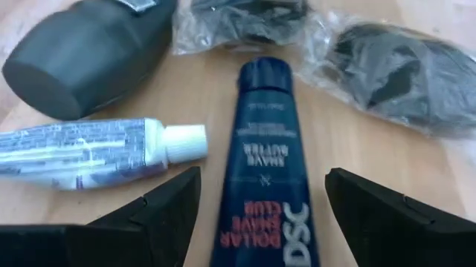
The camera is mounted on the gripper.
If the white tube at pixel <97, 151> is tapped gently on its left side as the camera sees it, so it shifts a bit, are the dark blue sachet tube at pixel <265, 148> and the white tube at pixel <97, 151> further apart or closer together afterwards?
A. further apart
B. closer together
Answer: B.
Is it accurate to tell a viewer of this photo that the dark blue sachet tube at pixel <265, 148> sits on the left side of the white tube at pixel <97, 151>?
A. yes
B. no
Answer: B.
